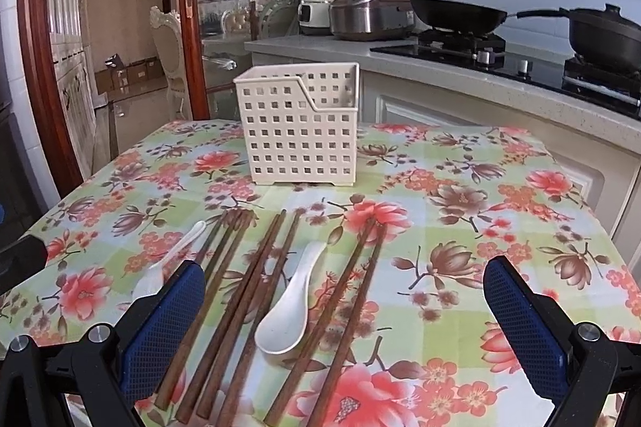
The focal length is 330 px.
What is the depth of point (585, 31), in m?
0.58
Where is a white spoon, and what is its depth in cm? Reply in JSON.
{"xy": [281, 328], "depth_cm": 23.6}
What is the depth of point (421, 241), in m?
0.34
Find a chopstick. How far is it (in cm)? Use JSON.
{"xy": [275, 413], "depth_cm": 17.9}
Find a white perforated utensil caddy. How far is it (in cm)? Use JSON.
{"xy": [299, 111], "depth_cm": 39.6}
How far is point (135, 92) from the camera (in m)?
4.26
